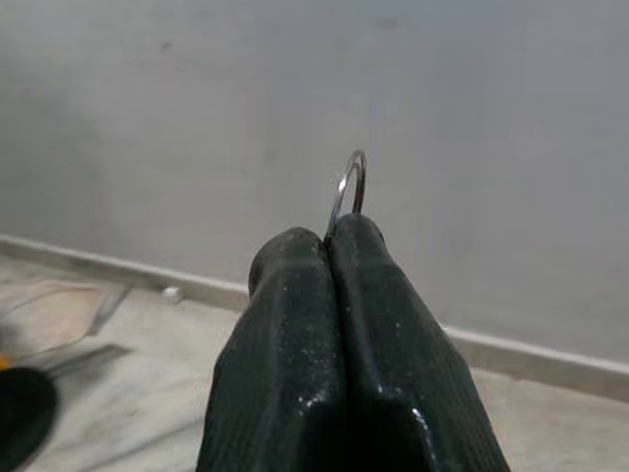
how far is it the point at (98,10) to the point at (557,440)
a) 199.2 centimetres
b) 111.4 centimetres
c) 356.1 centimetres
b) 111.4 centimetres
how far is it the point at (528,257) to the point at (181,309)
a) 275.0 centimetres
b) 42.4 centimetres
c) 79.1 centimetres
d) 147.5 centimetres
c) 79.1 centimetres
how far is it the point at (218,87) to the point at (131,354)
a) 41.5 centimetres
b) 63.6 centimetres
b) 63.6 centimetres
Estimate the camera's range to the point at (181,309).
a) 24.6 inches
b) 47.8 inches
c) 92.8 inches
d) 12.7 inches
b) 47.8 inches
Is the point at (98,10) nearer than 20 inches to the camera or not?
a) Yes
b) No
b) No
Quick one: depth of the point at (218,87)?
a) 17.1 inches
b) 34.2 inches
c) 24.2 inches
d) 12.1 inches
b) 34.2 inches
